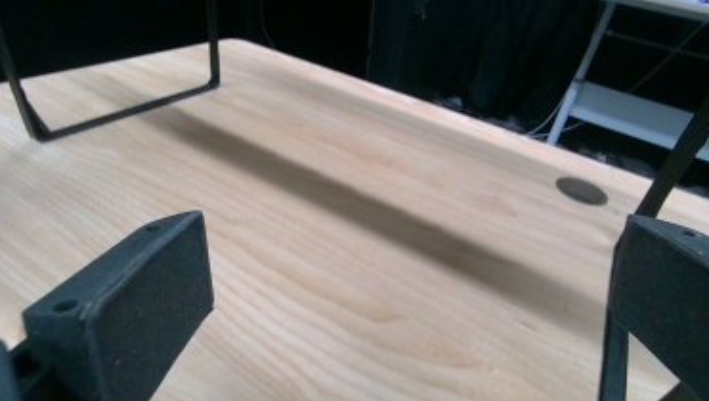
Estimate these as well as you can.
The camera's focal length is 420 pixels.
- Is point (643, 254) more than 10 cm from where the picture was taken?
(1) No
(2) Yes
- 1
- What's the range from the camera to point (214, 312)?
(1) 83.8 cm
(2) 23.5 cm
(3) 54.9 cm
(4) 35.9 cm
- 2
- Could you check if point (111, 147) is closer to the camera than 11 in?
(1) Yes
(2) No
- 2
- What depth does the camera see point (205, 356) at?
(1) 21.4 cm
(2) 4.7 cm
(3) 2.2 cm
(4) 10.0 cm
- 1
